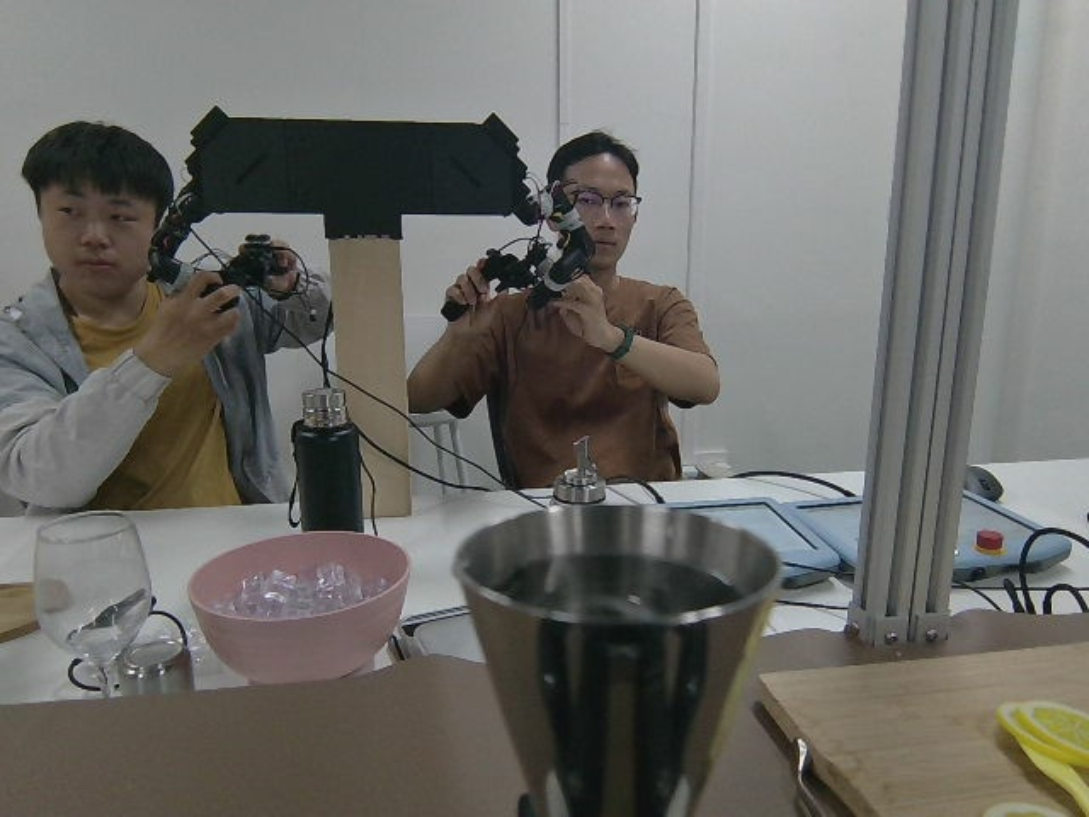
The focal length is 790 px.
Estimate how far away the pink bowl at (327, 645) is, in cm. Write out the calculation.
Real size ≈ 17.0 cm
Edges: (195, 614), (404, 599)
Size in pixels = sqrt((404 - 195)^2 + (614 - 599)^2) = 210 px
Distance = focal length * real size / size in pixels = 790 * 17.0 / 210 = 64.0 cm
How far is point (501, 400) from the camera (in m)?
1.626
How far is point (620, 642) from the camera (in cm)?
16.7
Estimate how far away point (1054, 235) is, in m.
2.255
